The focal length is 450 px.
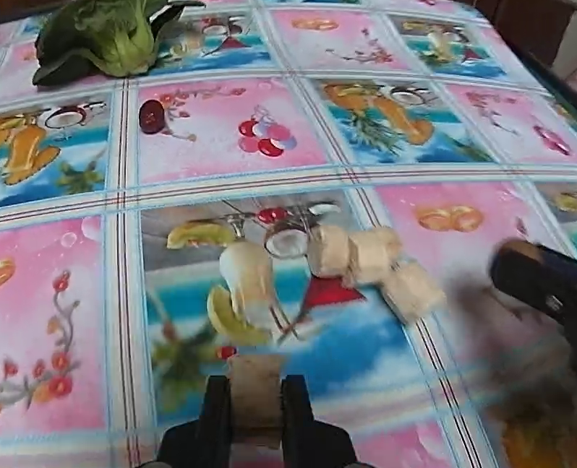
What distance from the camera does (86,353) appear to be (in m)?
0.18

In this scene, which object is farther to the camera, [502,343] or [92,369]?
[502,343]

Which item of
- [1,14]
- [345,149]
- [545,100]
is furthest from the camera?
[1,14]

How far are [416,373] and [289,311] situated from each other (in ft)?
0.22

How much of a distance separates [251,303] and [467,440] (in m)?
0.12

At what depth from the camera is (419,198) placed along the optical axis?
0.28 m

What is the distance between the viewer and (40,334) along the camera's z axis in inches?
7.29

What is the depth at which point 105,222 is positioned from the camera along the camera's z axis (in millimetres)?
237

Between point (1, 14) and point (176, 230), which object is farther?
point (1, 14)

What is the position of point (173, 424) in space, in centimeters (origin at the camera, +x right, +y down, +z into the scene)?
(-4.7, 7.8, 16.7)

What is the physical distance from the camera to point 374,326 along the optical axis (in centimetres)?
21.3

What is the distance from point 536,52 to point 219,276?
5.415 feet

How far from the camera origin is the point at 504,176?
1.037ft

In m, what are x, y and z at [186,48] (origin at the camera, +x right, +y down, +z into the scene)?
(-0.096, -0.183, 0.400)

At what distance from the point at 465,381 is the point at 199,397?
4.96 inches

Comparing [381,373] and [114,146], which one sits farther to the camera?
[114,146]

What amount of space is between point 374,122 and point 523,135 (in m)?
0.16

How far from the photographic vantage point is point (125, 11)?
31.0 centimetres

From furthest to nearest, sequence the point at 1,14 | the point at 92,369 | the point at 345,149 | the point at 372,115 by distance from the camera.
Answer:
the point at 1,14 → the point at 372,115 → the point at 345,149 → the point at 92,369

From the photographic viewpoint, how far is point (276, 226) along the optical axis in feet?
0.81

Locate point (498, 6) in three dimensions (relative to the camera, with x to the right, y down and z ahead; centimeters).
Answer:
(69.7, -75.8, 121.0)

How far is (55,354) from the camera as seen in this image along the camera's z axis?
0.18 meters

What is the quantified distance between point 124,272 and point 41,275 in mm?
47
